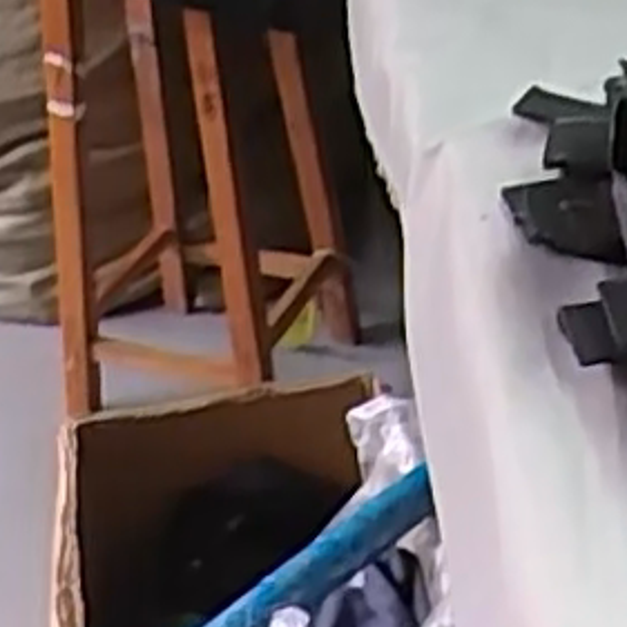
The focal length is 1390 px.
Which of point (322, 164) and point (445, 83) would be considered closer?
point (445, 83)

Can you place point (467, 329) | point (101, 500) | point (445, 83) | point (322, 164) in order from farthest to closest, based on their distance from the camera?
point (322, 164), point (101, 500), point (445, 83), point (467, 329)

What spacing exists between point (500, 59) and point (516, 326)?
0.30 meters

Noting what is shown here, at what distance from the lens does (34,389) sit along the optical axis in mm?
1772

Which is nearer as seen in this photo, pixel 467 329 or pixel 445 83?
pixel 467 329

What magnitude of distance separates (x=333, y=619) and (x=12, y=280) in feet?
2.95

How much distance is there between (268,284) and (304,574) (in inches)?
32.95

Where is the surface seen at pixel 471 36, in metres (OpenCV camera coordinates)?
(0.091, -0.159, 0.797)

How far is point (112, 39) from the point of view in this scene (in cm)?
172.9

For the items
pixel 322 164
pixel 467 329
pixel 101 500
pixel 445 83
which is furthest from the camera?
pixel 322 164

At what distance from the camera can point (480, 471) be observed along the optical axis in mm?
496

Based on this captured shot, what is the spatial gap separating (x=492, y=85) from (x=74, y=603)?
0.55 metres

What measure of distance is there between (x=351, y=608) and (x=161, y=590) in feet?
0.90

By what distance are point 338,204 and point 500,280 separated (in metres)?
1.24

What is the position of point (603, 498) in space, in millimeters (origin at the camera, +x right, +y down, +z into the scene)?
(96, 61, 451)

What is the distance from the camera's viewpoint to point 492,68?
794 millimetres

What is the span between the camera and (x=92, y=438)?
51.31 inches

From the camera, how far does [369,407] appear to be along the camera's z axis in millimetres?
1280

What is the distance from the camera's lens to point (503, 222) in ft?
1.91

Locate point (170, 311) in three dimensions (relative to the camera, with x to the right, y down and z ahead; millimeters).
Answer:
(-192, -3, 1922)

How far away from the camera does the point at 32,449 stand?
163.1 centimetres

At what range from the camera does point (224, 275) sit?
1.87 meters

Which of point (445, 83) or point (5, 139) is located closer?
point (445, 83)
